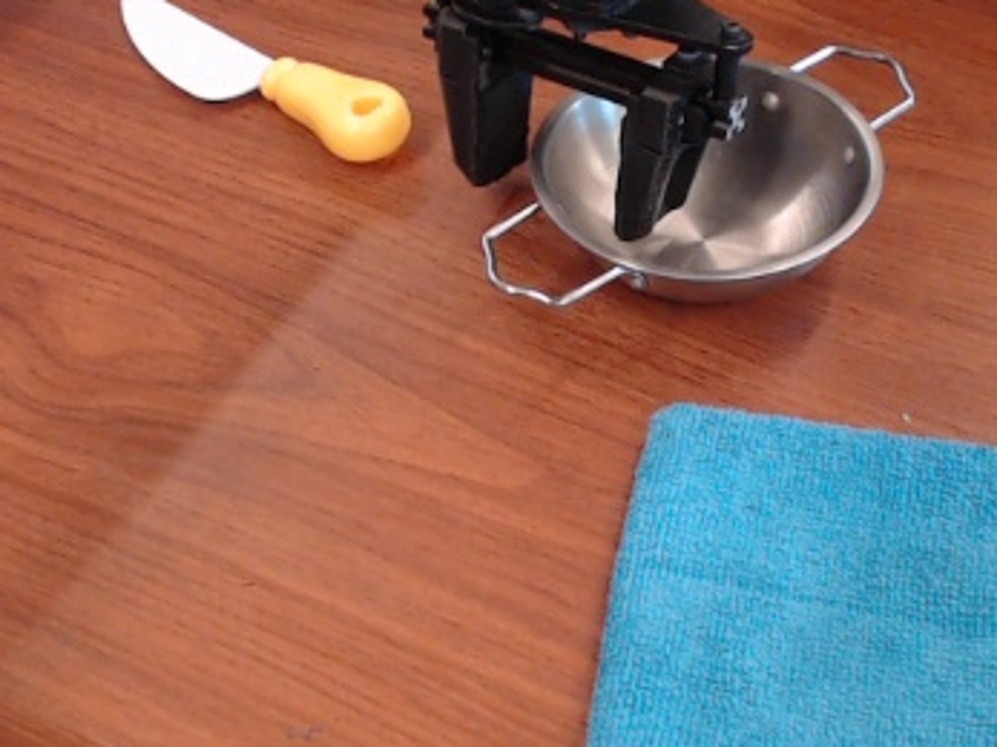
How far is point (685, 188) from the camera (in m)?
0.503
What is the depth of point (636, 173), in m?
0.480
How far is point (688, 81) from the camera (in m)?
0.465
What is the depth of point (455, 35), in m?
0.491
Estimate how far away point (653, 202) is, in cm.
48.3
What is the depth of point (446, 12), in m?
0.491
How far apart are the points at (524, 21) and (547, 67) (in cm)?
1.7
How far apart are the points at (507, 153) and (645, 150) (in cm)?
6.6
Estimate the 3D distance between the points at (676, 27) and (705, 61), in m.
0.014
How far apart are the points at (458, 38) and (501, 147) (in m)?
0.042
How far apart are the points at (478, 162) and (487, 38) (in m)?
0.039
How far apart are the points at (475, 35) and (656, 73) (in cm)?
5.3
